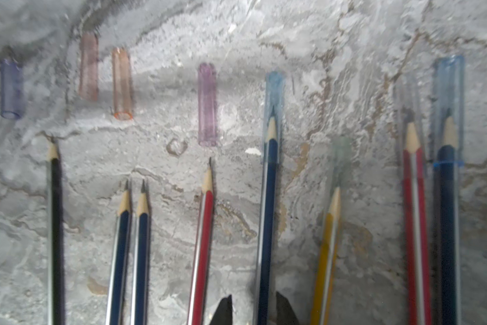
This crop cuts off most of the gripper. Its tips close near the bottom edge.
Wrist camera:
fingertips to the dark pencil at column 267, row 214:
Right by 0.5 centimeters; up by 2.5 centimeters; forward by 3.2 centimeters.
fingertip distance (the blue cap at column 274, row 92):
10.4 centimeters.
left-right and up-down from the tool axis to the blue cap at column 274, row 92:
Right by 0.9 centimeters; up by 7.4 centimeters.
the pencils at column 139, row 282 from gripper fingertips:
7.3 centimeters.
